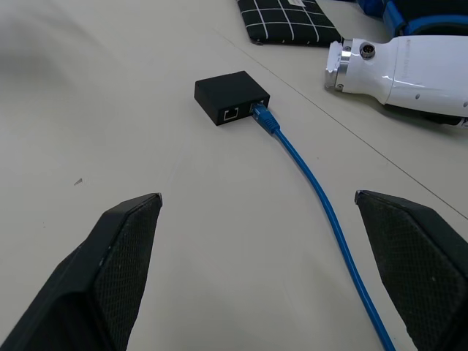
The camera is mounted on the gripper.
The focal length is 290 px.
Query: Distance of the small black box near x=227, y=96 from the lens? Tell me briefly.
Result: The small black box near x=227, y=96 appears at a camera distance of 254 mm.
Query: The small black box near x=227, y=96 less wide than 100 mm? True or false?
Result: true
